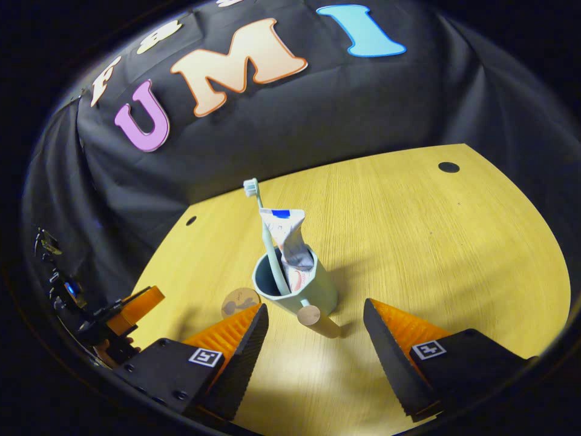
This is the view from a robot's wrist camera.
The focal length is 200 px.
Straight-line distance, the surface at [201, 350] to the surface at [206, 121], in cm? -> About 65.5 centimetres
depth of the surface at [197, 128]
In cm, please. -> About 52.7 centimetres
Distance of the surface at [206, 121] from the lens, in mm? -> About 509 millimetres
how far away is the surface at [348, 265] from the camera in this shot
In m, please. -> About 0.269 metres
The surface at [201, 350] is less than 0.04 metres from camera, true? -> No
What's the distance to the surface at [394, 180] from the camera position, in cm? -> About 37.5 centimetres
